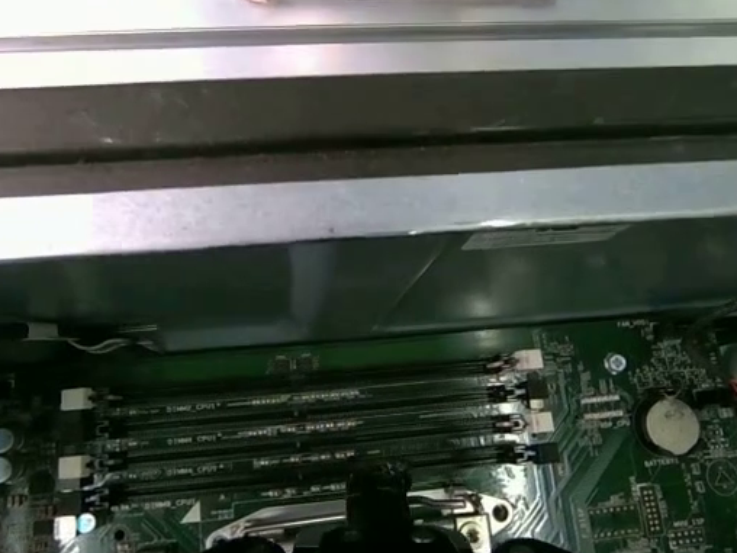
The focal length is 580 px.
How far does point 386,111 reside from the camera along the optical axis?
2.47 inches

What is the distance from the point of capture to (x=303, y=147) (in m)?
0.06

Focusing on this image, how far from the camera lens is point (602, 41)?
0.28 metres

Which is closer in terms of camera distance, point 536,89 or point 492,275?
point 536,89

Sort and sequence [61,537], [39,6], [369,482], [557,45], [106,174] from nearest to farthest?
1. [106,174]
2. [369,482]
3. [61,537]
4. [39,6]
5. [557,45]

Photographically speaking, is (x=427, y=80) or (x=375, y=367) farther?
(x=375, y=367)

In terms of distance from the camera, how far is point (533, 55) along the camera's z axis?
0.27 metres

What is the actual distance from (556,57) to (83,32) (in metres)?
0.21

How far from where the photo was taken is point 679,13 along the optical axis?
288 mm

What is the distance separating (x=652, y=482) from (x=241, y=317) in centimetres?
16.0

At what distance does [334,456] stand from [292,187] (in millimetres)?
154

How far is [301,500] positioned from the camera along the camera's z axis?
0.633 ft

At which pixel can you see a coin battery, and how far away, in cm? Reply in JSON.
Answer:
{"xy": [669, 424], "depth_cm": 21.1}

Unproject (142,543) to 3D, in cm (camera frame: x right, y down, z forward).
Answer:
(-7.4, 8.7, 18.3)

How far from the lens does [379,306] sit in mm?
159

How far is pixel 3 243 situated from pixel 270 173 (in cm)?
2.8

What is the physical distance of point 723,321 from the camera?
245mm

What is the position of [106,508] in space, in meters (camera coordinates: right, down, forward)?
(-0.084, 0.074, 0.179)
